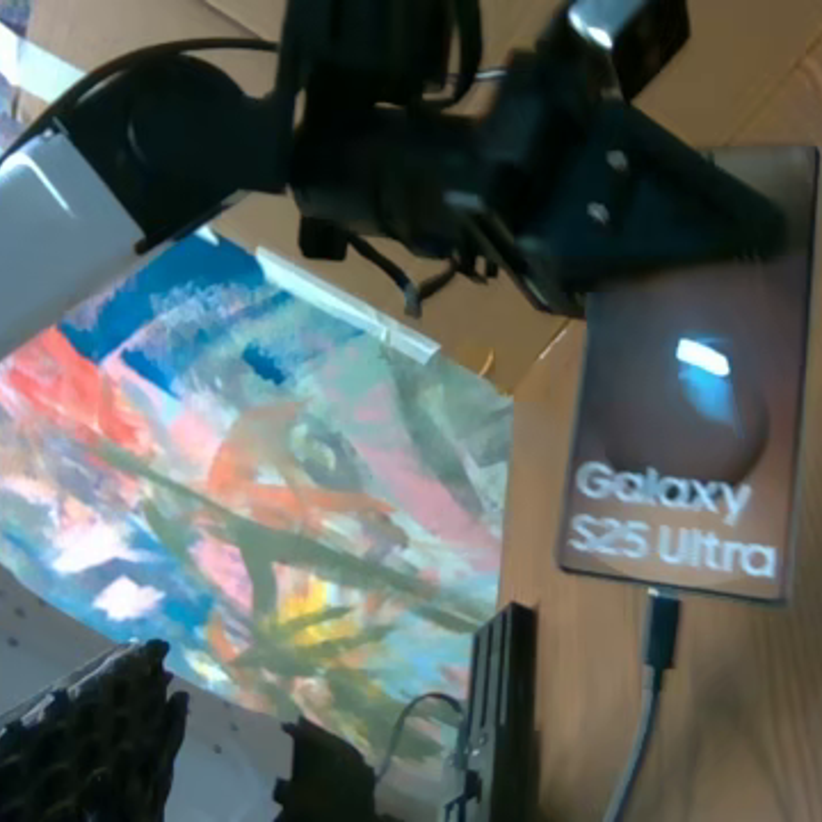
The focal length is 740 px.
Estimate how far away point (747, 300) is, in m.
0.247
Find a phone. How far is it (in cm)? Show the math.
Position in the image: (688, 421)
Endpoints: (585, 357), (803, 375)
Size in pixels = sqrt((803 - 585)^2 + (375 - 357)^2) = 219 px
Actual size ≈ 7.2 cm
Depth = focal length * actual size / size in pixels = 740 * 7.2 / 219 = 24.3 cm
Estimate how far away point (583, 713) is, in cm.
47.5
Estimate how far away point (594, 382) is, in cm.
25.7
